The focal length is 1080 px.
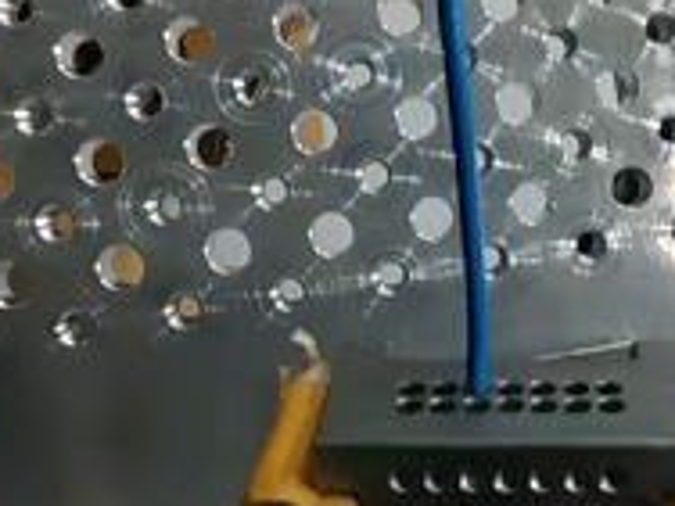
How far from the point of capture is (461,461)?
0.345 ft

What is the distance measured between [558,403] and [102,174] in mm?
127

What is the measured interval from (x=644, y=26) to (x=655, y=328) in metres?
0.06

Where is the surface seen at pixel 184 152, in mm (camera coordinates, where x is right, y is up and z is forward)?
(-29, 19, 212)

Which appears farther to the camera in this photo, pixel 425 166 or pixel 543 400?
pixel 425 166

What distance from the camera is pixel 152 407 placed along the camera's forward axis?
0.21 metres

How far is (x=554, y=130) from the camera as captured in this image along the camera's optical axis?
8.23 inches

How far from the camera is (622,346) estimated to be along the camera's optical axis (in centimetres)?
21.0

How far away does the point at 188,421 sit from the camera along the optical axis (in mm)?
215

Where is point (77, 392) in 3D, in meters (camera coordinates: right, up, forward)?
(-0.049, -0.027, 0.216)

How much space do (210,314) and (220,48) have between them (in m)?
0.05

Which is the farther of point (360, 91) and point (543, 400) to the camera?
point (360, 91)

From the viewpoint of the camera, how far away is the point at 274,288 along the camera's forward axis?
0.699ft

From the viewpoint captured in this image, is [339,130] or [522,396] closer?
[522,396]

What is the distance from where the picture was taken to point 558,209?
210 mm

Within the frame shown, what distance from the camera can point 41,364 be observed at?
215mm

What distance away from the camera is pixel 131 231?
0.21 metres

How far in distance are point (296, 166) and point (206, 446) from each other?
2.25 inches

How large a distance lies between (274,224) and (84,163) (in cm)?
3.7

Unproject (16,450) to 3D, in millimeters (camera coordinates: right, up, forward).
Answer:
(-60, -38, 217)
